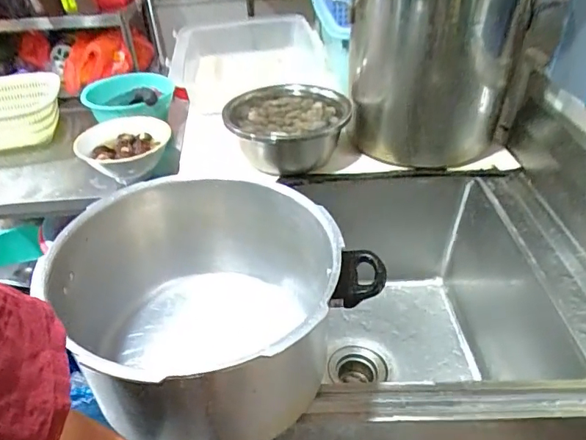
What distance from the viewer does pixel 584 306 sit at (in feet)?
2.142

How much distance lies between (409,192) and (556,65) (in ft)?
0.974

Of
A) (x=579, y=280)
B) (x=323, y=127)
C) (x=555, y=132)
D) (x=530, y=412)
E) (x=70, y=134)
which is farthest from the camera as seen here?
(x=70, y=134)

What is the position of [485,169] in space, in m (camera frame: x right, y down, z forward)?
(0.360, -0.090, 0.934)

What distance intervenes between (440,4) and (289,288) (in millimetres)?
490

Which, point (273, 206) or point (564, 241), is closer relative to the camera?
point (273, 206)

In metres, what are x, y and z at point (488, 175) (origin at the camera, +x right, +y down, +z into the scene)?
(0.361, -0.077, 0.919)

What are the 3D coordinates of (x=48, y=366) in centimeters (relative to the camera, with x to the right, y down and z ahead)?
(-14.8, 8.9, 26.9)

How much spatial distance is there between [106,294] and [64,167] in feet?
1.808

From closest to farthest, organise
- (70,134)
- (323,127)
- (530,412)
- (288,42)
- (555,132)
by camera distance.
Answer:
1. (530,412)
2. (323,127)
3. (555,132)
4. (70,134)
5. (288,42)

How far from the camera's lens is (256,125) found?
0.887 meters

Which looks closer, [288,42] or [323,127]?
[323,127]

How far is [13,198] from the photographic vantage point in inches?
40.33

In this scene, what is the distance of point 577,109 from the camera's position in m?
0.867

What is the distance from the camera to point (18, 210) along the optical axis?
102.8 cm

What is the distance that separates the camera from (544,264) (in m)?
0.727

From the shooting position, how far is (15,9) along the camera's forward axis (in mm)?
1861

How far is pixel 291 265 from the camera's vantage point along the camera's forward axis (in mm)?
626

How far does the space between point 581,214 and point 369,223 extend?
1.219ft

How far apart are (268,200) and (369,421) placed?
0.920 ft

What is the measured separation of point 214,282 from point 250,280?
2.07 inches

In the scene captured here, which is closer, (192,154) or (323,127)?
(323,127)

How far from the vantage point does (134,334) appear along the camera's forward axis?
0.597 metres
